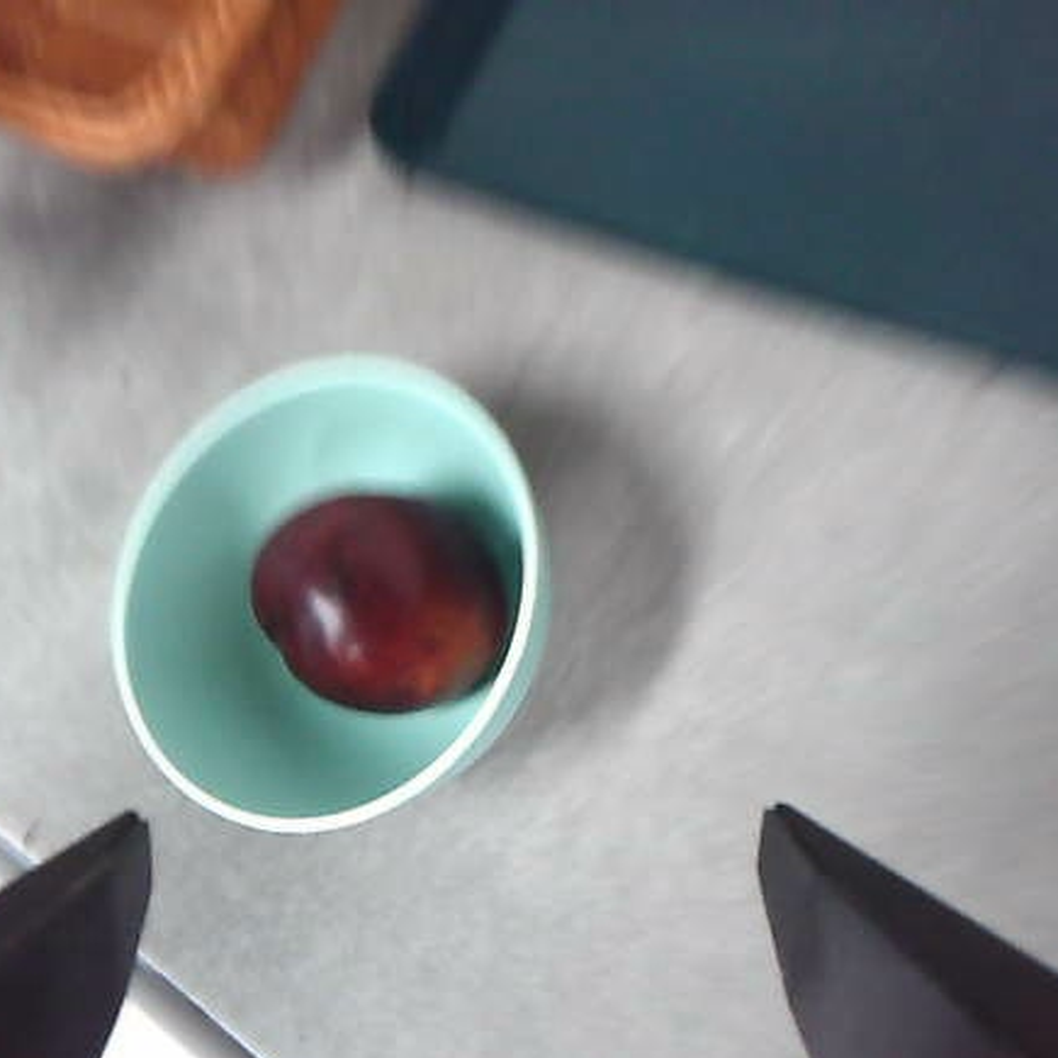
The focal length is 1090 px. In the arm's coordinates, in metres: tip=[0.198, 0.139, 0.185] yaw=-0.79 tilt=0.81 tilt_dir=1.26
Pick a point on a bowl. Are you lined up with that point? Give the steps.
Bowl: at (205, 670)
Where the gripper would land, going straight down: (757, 905)
Gap right in the image ~ -0.129 m
Gap up in the image ~ 0.059 m
Image right, in the arm's axes = (cos(yaw), sin(yaw)) = (cos(-0.79), sin(-0.79)) = (0.704, -0.710)
Image up, in the arm's axes = (-sin(yaw), cos(yaw)) = (0.710, 0.704)
Move = gap right * image right + gap up * image up = -0.129 * (0.704, -0.710) + 0.059 * (0.710, 0.704) = (-0.049, 0.133) m
Goal = tip + move = (0.198, 0.139) + (-0.049, 0.133) = (0.149, 0.272) m
Length of the move = sqrt((-0.049)**2 + 0.133**2) = 0.142 m
Lined up (within 0.02 m)? 0.142 >= 0.02, so no
